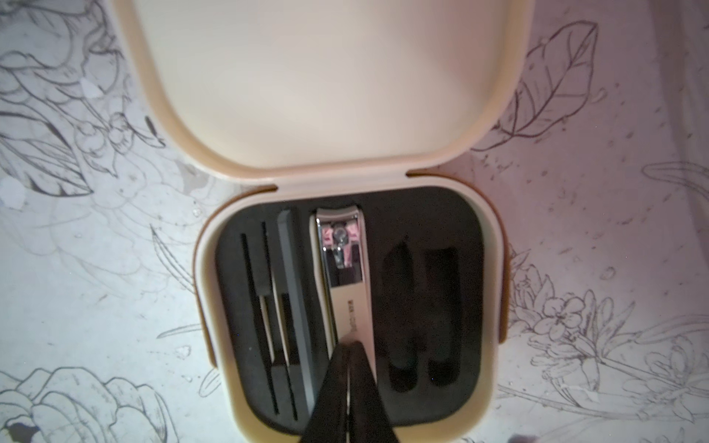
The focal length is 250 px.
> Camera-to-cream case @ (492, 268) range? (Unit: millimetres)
90 mm
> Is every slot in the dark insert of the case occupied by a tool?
No, some of the slots on the right side are empty.
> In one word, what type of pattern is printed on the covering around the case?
Floral
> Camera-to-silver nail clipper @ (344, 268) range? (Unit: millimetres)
87 mm
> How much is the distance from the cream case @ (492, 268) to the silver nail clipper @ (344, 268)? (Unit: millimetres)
54 mm
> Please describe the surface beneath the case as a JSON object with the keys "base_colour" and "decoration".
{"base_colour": "white", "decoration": "line drawings of flowers and leaves"}
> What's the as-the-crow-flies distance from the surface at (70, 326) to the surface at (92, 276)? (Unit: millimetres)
26 mm
